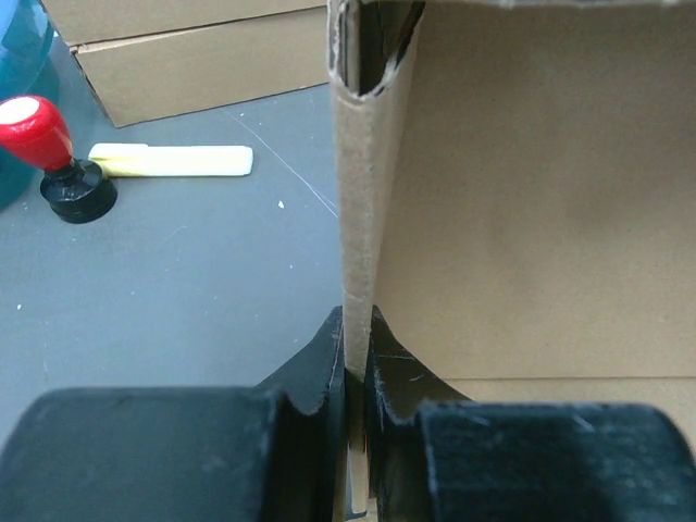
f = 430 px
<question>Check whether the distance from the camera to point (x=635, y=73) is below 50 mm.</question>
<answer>No</answer>
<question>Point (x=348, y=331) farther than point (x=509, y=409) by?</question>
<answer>About 57 mm</answer>
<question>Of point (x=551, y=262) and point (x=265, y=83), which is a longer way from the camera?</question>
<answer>Point (x=265, y=83)</answer>
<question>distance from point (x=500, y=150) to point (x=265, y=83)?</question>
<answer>About 267 mm</answer>
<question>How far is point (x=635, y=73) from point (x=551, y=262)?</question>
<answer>About 69 mm</answer>
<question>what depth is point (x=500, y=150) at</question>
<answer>About 135 mm</answer>
